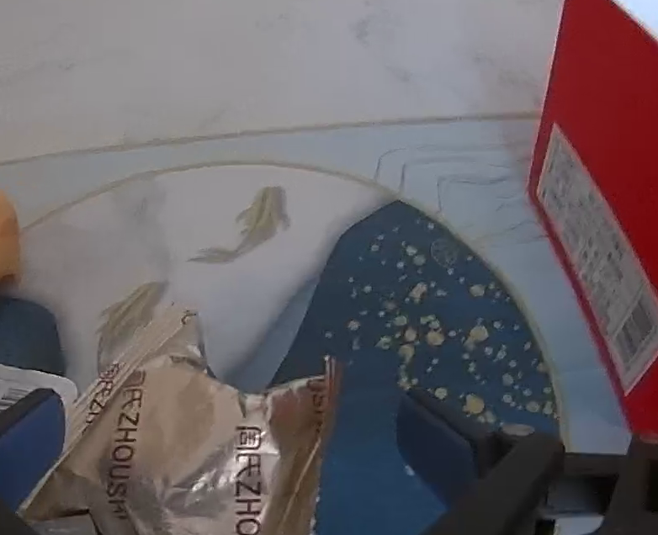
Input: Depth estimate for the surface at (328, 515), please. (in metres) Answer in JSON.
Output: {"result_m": 0.182}
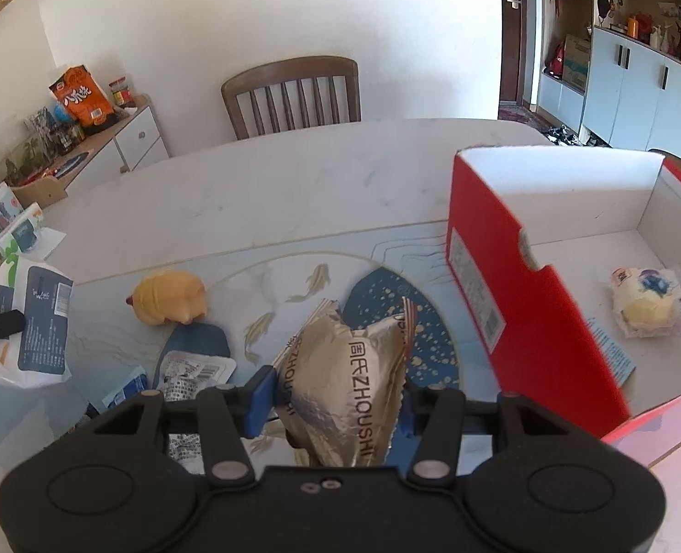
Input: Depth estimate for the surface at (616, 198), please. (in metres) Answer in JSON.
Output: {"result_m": 0.268}
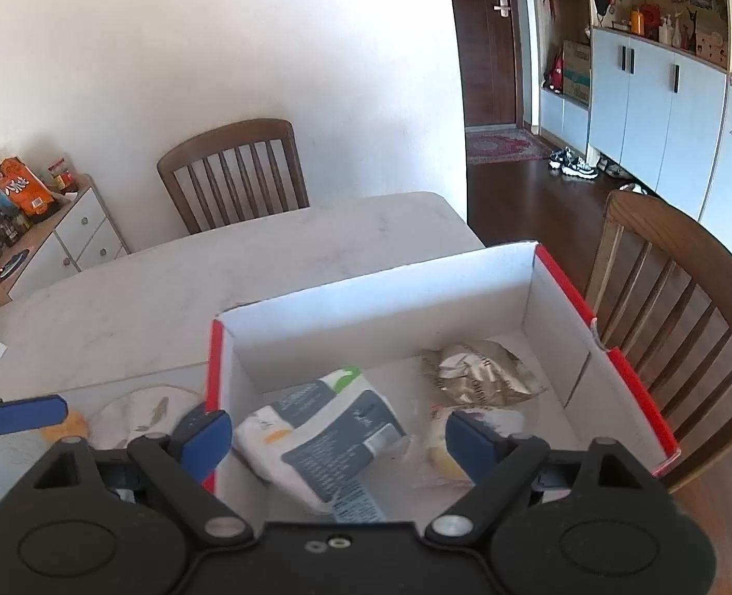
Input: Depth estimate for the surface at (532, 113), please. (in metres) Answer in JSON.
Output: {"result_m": 2.515}
